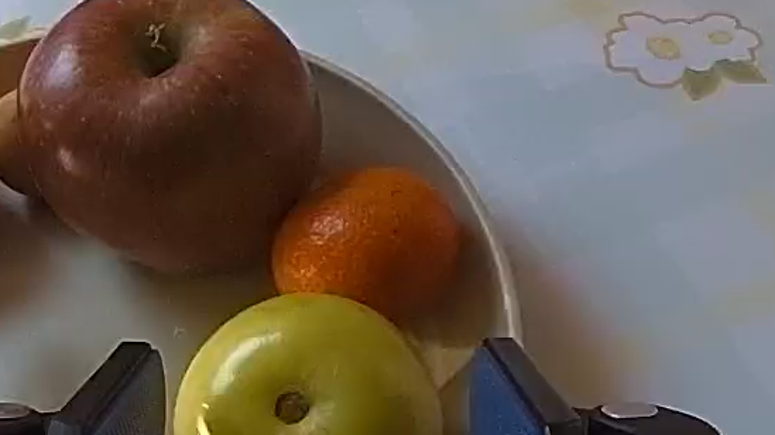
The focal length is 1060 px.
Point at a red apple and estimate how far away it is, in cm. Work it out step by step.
Position in the image: (165, 100)
Endpoints: (40, 42), (298, 197)
Size in the image = √((298 - 40)² + (197 - 42)²) = 301 px
Real size ≈ 6.4 cm
Distance from the camera = focal length × real size / size in the image = 1060 × 6.4 / 301 = 22.5 cm
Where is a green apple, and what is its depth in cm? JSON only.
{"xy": [307, 425], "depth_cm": 16.3}
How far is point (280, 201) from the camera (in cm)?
21.3
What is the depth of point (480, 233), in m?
0.21
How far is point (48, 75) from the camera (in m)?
0.22
